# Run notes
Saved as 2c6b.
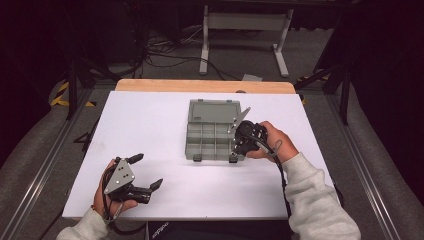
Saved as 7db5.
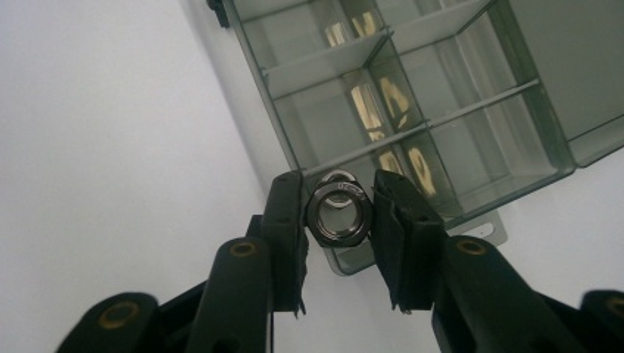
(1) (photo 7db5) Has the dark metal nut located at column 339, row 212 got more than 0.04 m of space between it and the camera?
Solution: Yes
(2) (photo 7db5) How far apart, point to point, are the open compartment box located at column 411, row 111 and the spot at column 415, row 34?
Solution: 0.043 m
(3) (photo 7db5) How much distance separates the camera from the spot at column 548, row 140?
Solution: 0.162 m
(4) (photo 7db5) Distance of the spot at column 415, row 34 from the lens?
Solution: 0.167 m
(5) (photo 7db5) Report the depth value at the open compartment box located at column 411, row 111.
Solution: 0.158 m
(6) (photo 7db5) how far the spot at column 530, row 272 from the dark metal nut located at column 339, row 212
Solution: 0.173 m
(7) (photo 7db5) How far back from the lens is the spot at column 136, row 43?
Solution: 0.176 m
